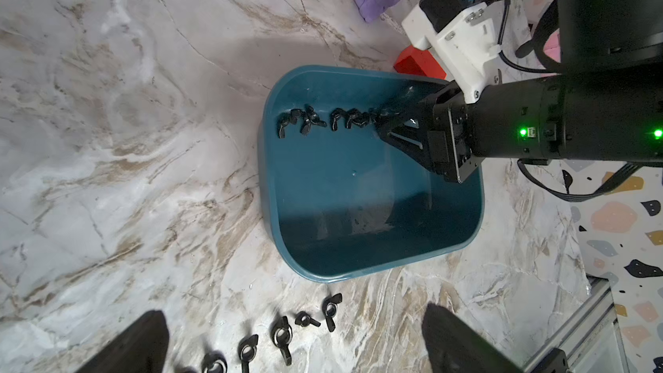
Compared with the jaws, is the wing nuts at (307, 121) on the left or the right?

right

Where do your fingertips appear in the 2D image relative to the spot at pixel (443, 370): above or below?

above

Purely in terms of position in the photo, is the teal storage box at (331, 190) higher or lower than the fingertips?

higher

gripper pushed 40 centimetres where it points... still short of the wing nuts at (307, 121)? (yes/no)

no

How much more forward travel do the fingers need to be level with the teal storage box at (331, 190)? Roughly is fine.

about 0.18 metres

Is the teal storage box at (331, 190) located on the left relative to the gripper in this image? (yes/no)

no

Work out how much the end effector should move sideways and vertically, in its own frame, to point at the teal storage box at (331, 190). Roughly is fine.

0.04 metres right / 0.06 metres down

